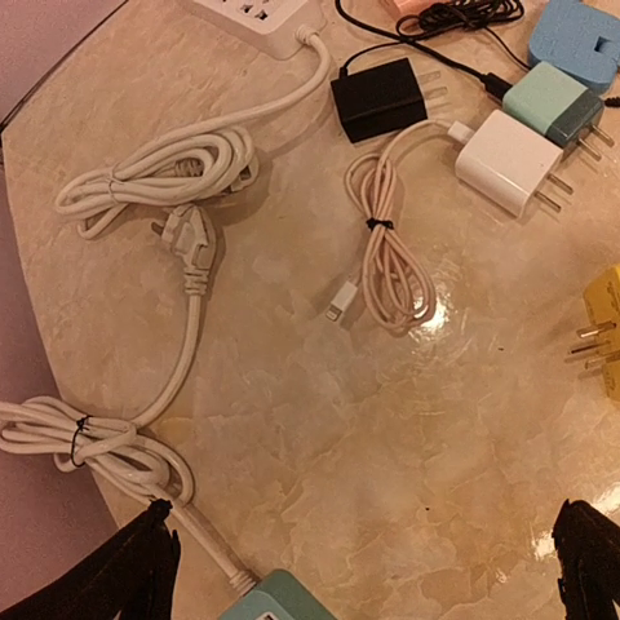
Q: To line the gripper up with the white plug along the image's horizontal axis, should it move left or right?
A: Right.
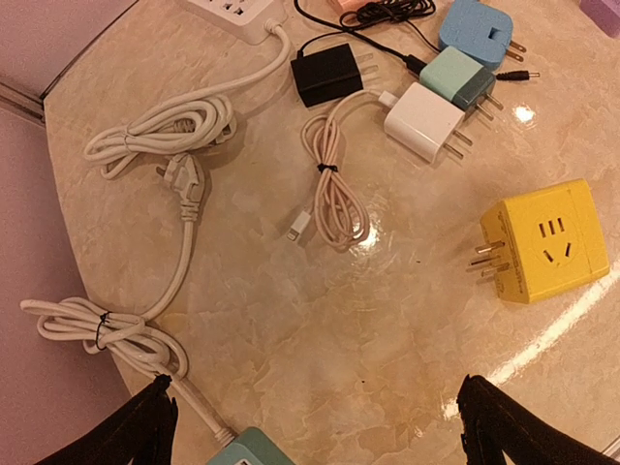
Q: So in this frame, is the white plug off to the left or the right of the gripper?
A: Right.
